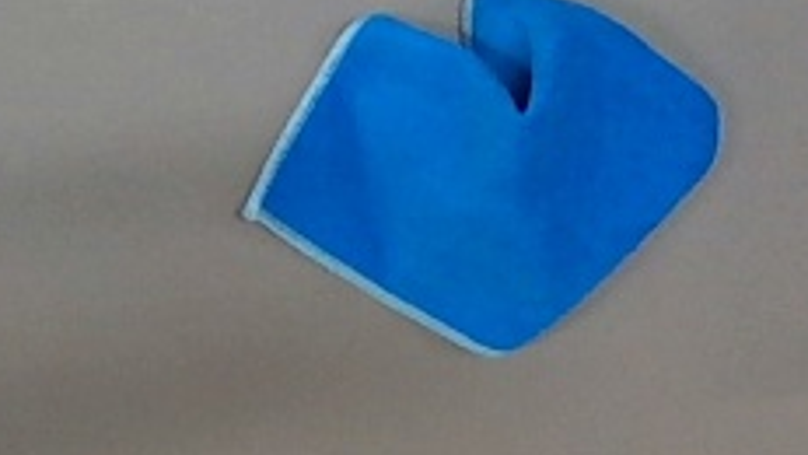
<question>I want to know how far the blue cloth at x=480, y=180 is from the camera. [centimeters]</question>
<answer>63.0</answer>
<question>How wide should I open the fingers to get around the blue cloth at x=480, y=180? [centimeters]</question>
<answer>17.1</answer>
